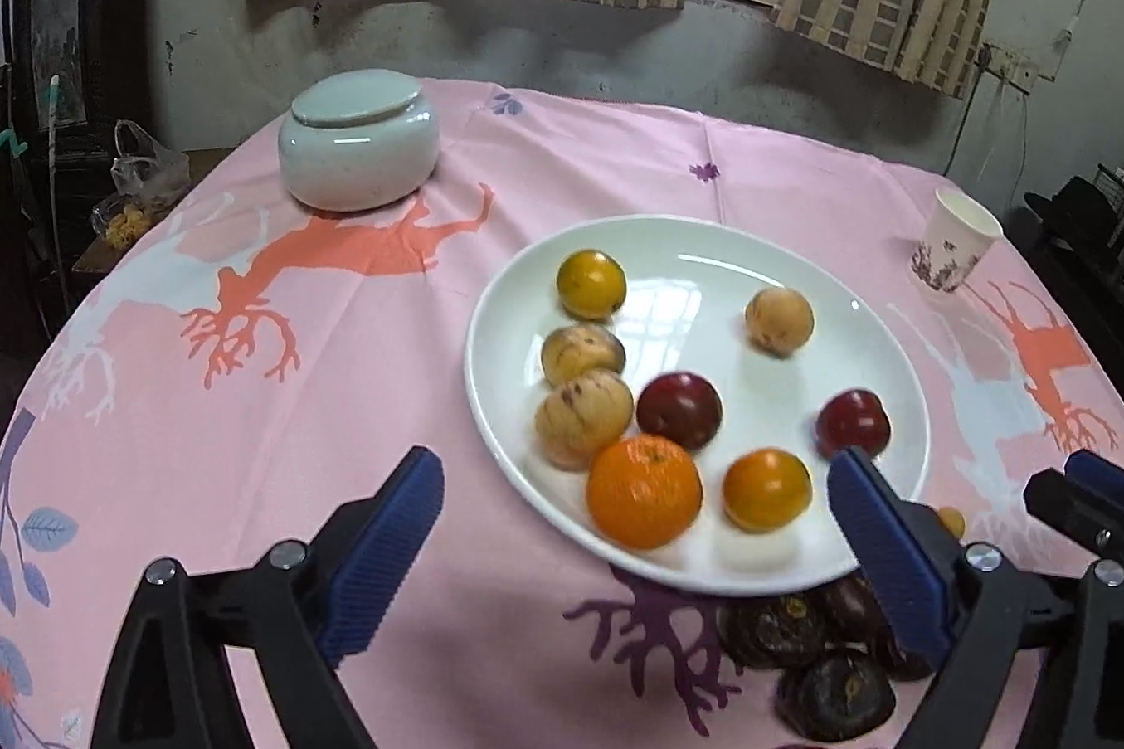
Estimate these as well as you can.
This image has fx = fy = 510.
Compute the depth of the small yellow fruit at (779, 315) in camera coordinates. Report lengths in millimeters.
291 millimeters
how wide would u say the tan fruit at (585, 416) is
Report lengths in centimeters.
3.0 centimeters
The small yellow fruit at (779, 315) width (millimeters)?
42 millimeters
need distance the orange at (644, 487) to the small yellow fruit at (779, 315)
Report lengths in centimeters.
14.9 centimeters
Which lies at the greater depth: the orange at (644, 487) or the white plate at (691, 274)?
the white plate
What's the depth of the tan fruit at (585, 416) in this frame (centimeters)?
19.9 centimeters
